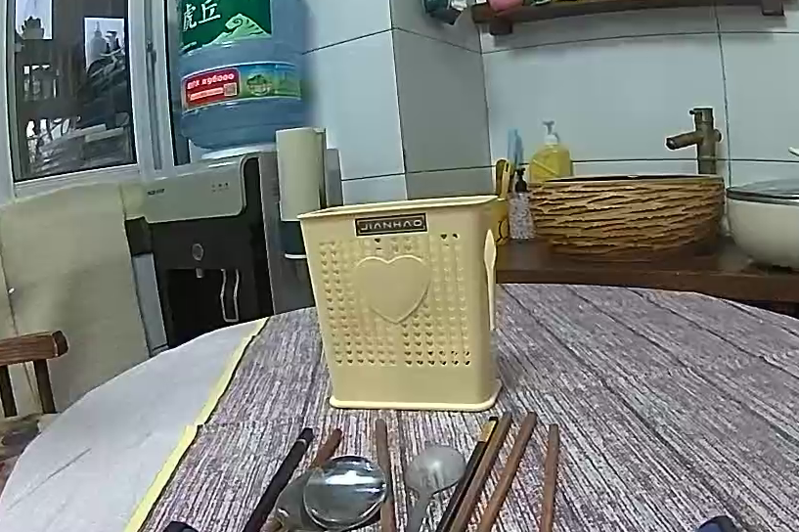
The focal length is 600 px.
**Question:** If the robot kept only the right half of the image, would the woven basket seen at <615, 216> still be visible?
**Answer:** Yes.

**Question:** If the woven basket seen at <615, 216> were nudged away from the picture's centre line, which way would it travel, right or left?
**Answer:** Right.

